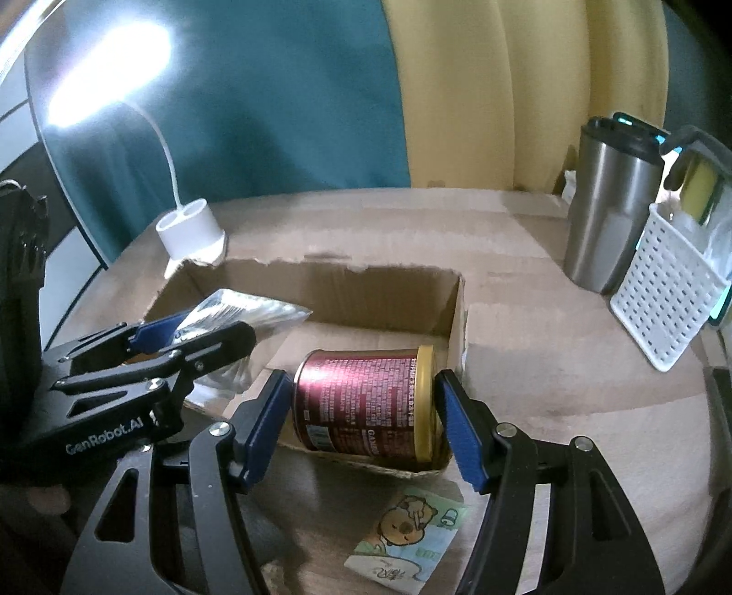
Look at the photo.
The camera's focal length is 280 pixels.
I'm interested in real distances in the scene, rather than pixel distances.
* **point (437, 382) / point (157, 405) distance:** 10.8 cm
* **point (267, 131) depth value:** 37.8 cm
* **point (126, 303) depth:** 33.6 cm
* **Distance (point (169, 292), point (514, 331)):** 32.0 cm
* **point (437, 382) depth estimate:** 10.9 cm
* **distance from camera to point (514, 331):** 21.6 cm
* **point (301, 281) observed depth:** 21.7 cm
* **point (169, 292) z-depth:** 22.7 cm
